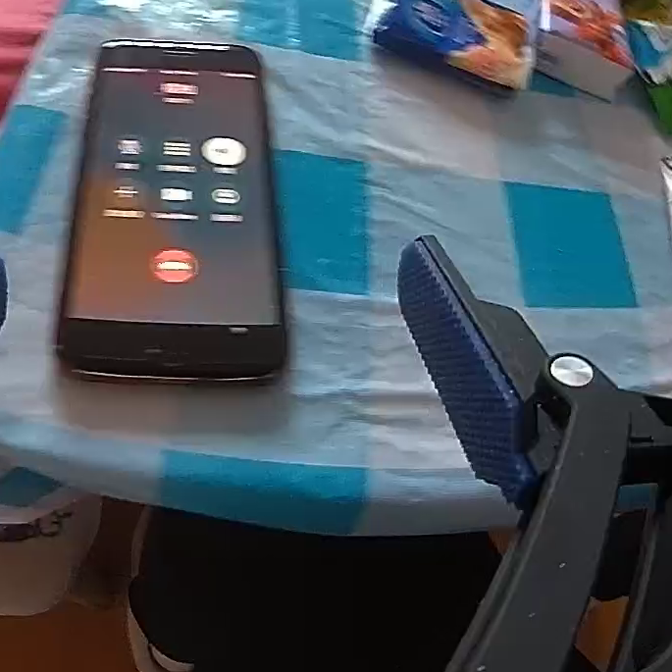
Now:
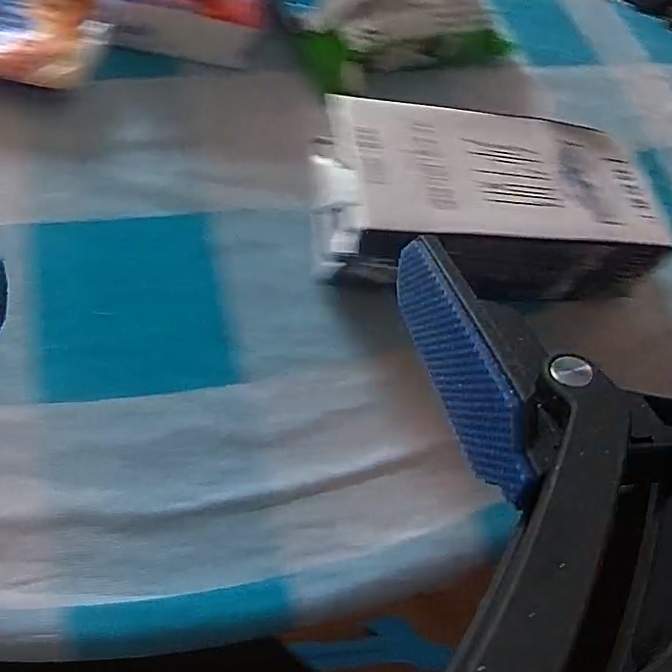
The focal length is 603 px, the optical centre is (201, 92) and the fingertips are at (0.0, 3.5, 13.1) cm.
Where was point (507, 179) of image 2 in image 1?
out of view
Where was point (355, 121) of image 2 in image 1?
out of view
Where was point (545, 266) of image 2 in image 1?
out of view
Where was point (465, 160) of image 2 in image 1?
out of view
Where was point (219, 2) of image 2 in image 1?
[610, 48]
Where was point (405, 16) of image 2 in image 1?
out of view
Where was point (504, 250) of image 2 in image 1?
out of view
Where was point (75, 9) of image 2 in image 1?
[509, 34]
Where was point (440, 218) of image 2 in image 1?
out of view
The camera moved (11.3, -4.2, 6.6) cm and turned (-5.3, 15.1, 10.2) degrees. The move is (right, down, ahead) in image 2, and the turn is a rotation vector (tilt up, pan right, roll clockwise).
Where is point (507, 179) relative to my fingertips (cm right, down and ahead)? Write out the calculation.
In image 1: out of view, so can't triangulate
Depth by eye ≈ 16.8 cm
Right of the camera ≈ 9.5 cm
Down from the camera ≈ 2.7 cm
Offset = (right, down, depth) - fingertips = (9.5, 2.7, 16.8) - (0.0, 3.5, 13.1) = (9.5, -0.8, 3.7) cm
Between the fingers? no
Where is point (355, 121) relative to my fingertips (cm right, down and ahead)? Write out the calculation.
In image 1: out of view, so can't triangulate
Depth by eye ≈ 17.8 cm
Right of the camera ≈ 4.7 cm
Down from the camera ≈ 0.9 cm
Offset = (right, down, depth) - fingertips = (4.7, 0.9, 17.8) - (0.0, 3.5, 13.1) = (4.7, -2.6, 4.7) cm
Between the fingers? no
